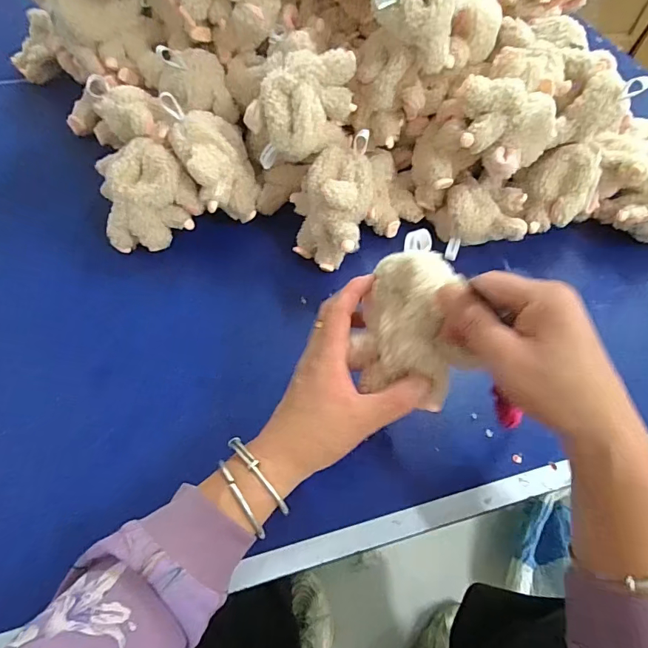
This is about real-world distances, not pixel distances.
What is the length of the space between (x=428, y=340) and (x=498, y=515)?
0.694 meters

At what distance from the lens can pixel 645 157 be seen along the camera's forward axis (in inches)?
19.49

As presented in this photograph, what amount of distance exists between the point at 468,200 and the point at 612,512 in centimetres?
33.7

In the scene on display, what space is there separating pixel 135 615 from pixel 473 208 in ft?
1.511

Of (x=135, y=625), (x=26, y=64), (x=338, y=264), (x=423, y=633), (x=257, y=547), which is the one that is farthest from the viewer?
(x=423, y=633)

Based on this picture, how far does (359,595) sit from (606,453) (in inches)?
26.65

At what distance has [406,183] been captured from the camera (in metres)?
0.500

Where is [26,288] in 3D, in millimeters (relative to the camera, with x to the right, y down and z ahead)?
(-309, -36, 440)

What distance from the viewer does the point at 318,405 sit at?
0.301m

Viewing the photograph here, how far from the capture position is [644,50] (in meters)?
1.423

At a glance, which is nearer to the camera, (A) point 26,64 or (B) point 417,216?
(B) point 417,216

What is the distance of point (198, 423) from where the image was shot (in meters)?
0.381

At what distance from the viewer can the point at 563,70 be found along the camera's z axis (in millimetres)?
439

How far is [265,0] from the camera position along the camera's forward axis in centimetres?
44.7

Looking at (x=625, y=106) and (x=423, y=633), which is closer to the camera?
(x=625, y=106)

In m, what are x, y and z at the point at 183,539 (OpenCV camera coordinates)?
(-0.090, 0.139, 0.274)

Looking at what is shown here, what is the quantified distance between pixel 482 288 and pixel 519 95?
0.262 m

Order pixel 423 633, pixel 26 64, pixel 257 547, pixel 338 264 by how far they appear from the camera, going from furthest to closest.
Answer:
pixel 423 633
pixel 26 64
pixel 338 264
pixel 257 547

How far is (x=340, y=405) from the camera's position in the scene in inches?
11.73

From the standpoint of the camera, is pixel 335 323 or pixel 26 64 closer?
pixel 335 323

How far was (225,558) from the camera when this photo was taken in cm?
28.0

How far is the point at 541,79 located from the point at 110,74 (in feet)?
1.575

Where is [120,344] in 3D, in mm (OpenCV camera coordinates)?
(-204, 20, 426)
